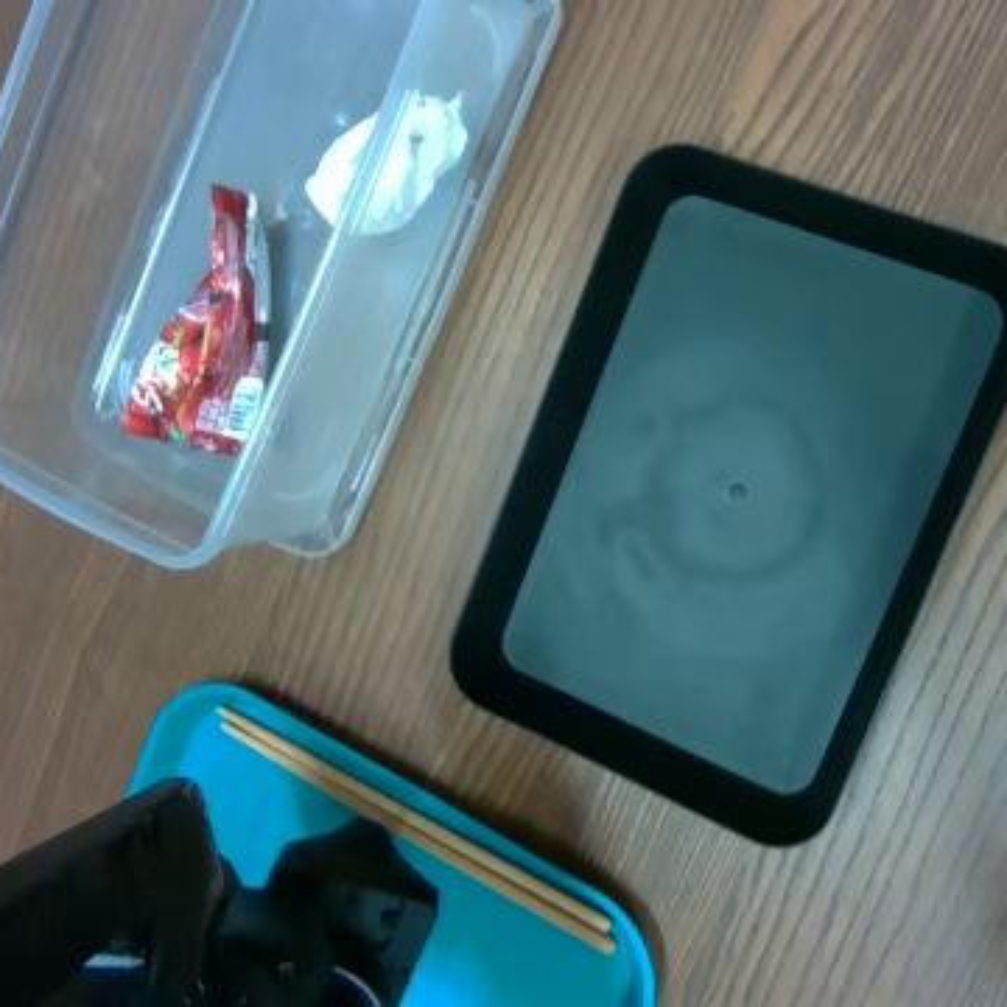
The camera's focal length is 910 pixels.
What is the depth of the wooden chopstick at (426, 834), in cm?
48.7
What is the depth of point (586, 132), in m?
0.448
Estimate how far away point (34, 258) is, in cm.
46.0
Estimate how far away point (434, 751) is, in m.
0.470
